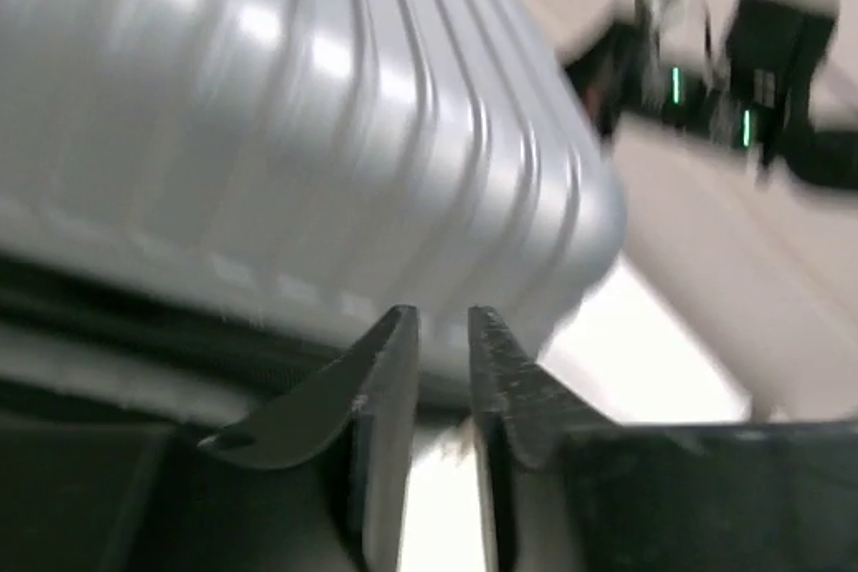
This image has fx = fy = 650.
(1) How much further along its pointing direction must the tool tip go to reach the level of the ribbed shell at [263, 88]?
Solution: 69 mm
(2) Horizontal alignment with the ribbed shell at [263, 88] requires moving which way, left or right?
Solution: left
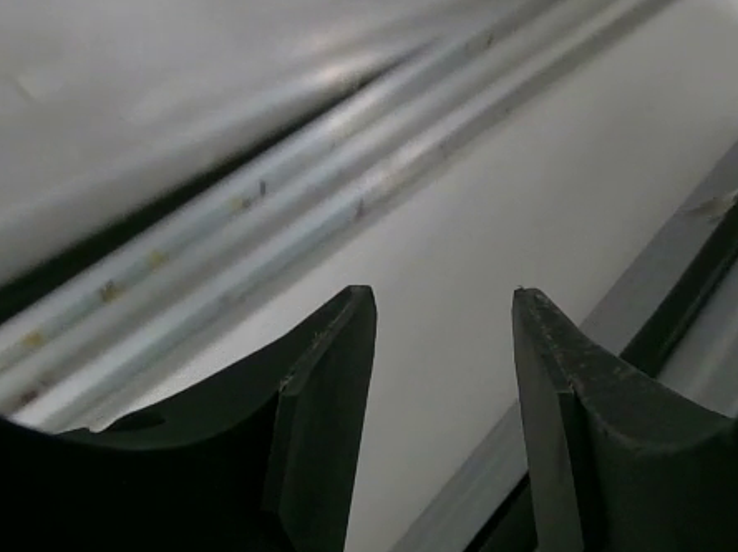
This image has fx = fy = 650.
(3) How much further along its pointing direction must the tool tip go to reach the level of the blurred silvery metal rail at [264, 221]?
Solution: 112 mm
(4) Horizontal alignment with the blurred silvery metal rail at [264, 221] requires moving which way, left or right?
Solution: left
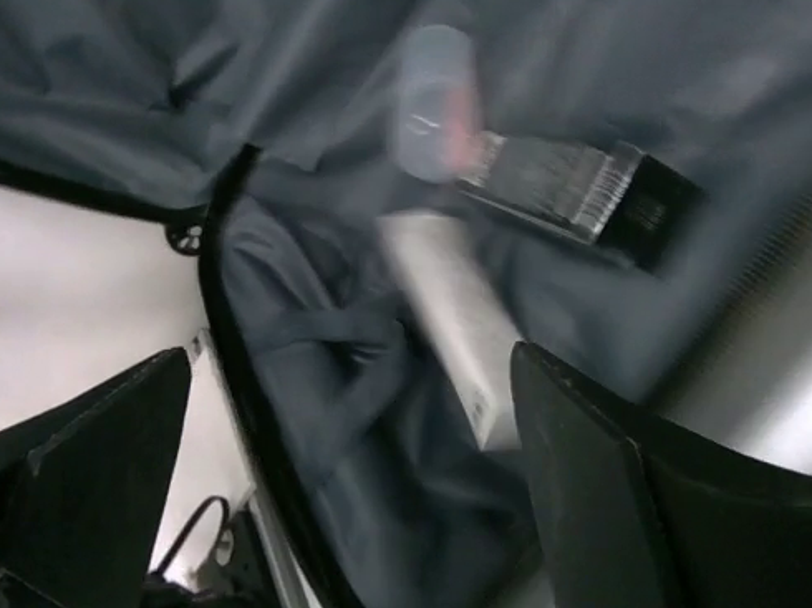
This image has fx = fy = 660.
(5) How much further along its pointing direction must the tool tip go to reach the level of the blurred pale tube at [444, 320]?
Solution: 132 mm
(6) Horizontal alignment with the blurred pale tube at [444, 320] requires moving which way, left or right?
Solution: right
